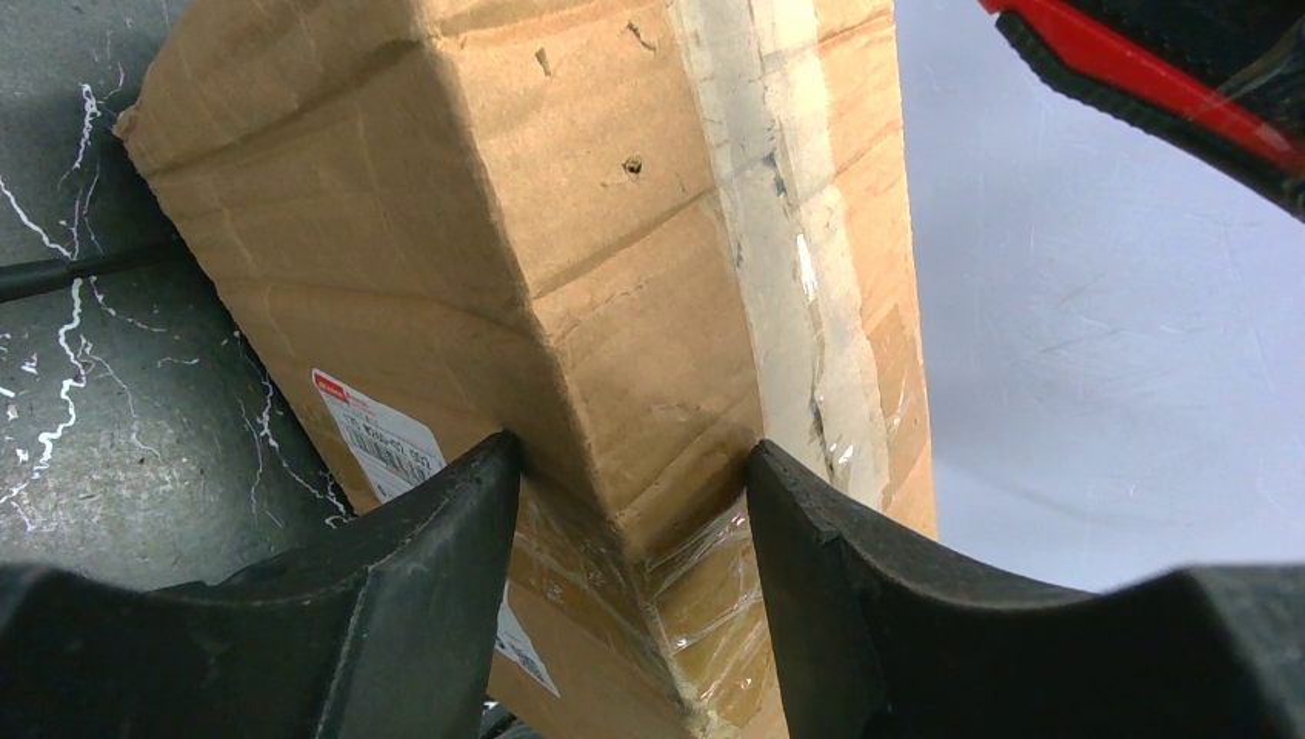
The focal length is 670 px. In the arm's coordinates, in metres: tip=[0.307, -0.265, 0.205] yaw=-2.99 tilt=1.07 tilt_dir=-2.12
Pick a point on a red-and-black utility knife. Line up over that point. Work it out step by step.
Red-and-black utility knife: pixel (1188, 65)
Spot straight below the gripper: (629, 455)
Offset right in the image ≈ 0.003 m
Offset up in the image ≈ 0.066 m
Image right, in the arm's axes = (cos(yaw), sin(yaw)) = (cos(-2.99), sin(-2.99)) = (-0.989, -0.151)
Image up, in the arm's axes = (-sin(yaw), cos(yaw)) = (0.151, -0.989)
Move = offset right × image right + offset up × image up = 0.003 × (-0.989, -0.151) + 0.066 × (0.151, -0.989) = (0.007, -0.066) m
New position = tip + move = (0.307, -0.265) + (0.007, -0.066) = (0.314, -0.331) m
Distance to move = √(0.007² + (-0.066)²) = 0.066 m
Lined up to begin with (within 0.02 m)? 0.066 ≥ 0.02, so no
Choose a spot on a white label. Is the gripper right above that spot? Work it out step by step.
White label: pixel (391, 442)
Spot straight below the gripper: (629, 455)
Offset right in the image ≈ -0.016 m
Offset up in the image ≈ -0.007 m
Image right, in the arm's axes = (cos(yaw), sin(yaw)) = (cos(-2.99), sin(-2.99)) = (-0.989, -0.151)
Image up, in the arm's axes = (-sin(yaw), cos(yaw)) = (0.151, -0.989)
Move = offset right × image right + offset up × image up = -0.016 × (-0.989, -0.151) + (-0.007) × (0.151, -0.989) = (0.015, 0.009) m
New position = tip + move = (0.307, -0.265) + (0.015, 0.009) = (0.322, -0.256) m
Distance to move = √(0.015² + 0.009²) = 0.017 m
Lined up (within 0.02 m)? 0.017 < 0.02, so yes
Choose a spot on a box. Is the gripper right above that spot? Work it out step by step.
Box: pixel (536, 208)
Spot straight below the gripper: (629, 455)
Offset right in the image ≈ -0.045 m
Offset up in the image ≈ 0.048 m
Image right, in the arm's axes = (cos(yaw), sin(yaw)) = (cos(-2.99), sin(-2.99)) = (-0.989, -0.151)
Image up, in the arm's axes = (-sin(yaw), cos(yaw)) = (0.151, -0.989)
Move = offset right × image right + offset up × image up = -0.045 × (-0.989, -0.151) + 0.048 × (0.151, -0.989) = (0.052, -0.041) m
New position = tip + move = (0.307, -0.265) + (0.052, -0.041) = (0.359, -0.306) m
Distance to move = √(0.052² + (-0.041)²) = 0.066 m
Lined up (within 0.02 m)? 0.066 ≥ 0.02, so no
